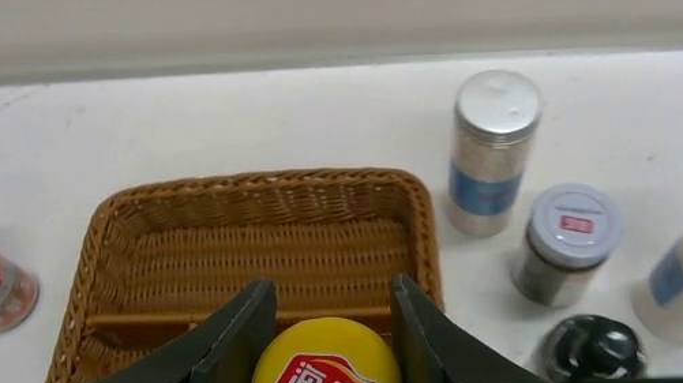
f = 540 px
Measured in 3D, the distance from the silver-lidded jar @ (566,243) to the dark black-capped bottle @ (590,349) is 8.9 cm.
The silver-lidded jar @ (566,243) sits 36.9 cm from the camera.
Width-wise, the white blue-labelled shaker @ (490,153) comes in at 5.6 cm.
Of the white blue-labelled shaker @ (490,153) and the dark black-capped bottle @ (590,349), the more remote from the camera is the white blue-labelled shaker.
